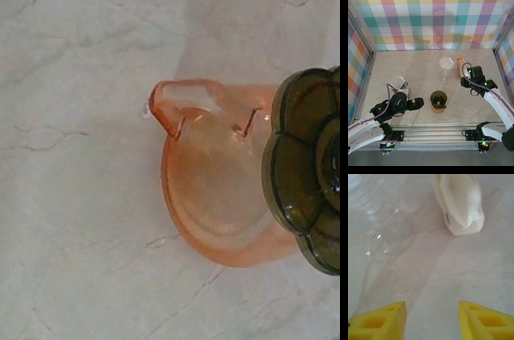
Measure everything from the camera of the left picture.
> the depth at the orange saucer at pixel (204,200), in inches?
10.9 inches
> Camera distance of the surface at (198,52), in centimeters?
29.9 centimeters
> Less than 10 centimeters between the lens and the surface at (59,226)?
no
